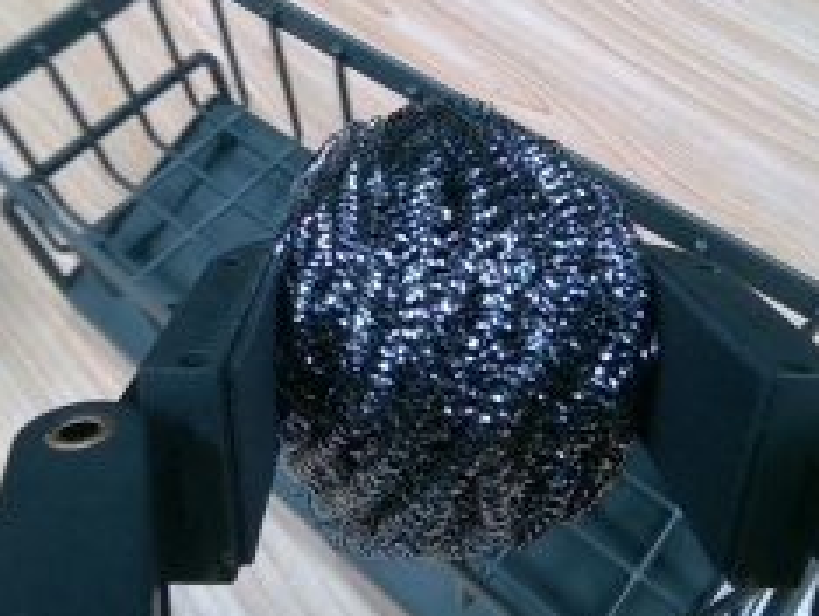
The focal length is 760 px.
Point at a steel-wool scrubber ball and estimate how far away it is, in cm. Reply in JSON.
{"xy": [467, 281], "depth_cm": 9.2}
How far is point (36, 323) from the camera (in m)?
0.283
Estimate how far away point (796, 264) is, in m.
0.275
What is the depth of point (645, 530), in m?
0.198
